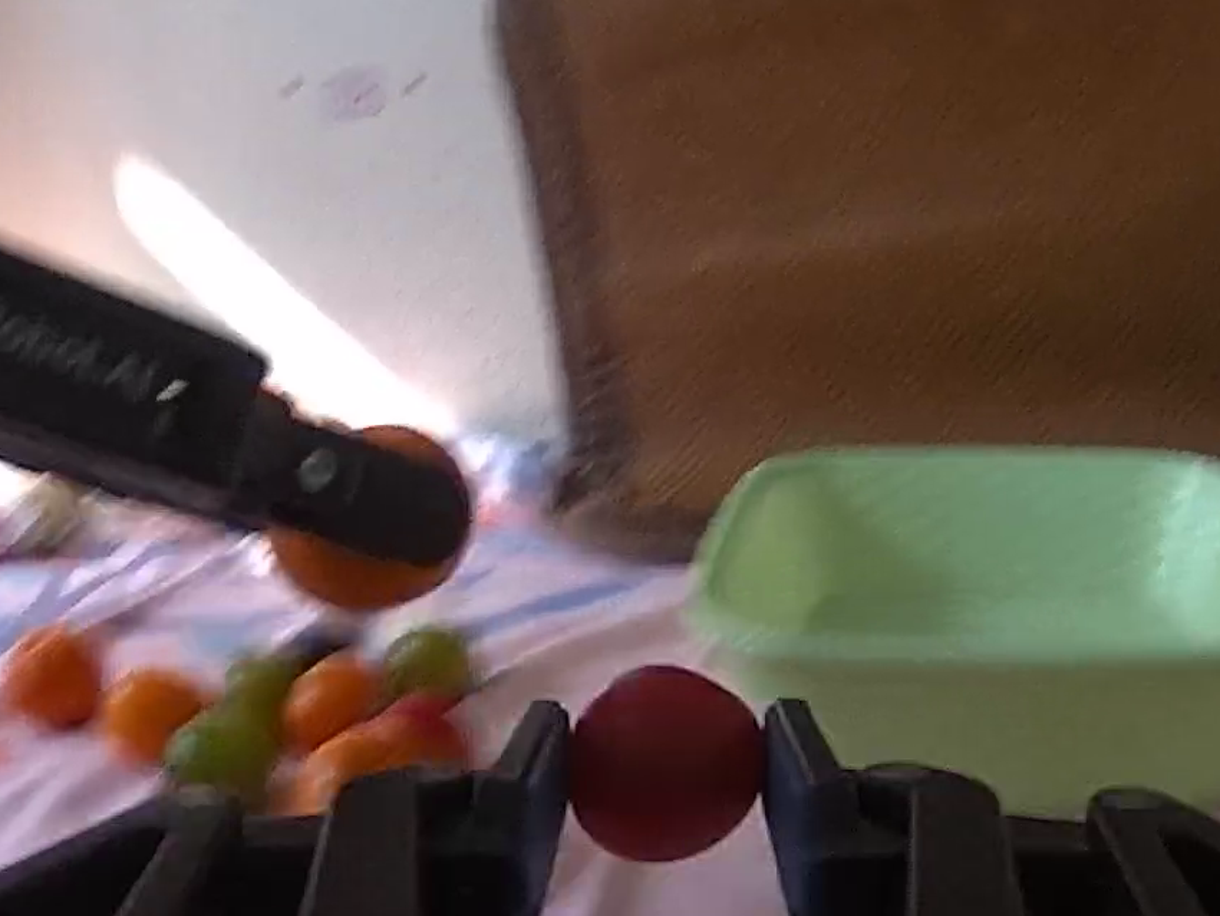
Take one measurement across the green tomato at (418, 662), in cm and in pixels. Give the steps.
Real size ≈ 2.8 cm
Endpoints: (382, 662), (472, 662)
Size in pixels = 472 - 382 = 90 px
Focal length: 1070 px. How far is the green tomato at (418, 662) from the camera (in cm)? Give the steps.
Depth = focal length * real size / size in pixels = 1070 * 2.8 / 90 = 33.3 cm
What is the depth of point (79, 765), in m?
0.286
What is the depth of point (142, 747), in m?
0.286
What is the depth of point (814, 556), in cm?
38.1
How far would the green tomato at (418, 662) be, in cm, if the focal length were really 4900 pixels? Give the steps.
Depth = focal length * real size / size in pixels = 4900 * 2.8 / 90 = 152.4 cm
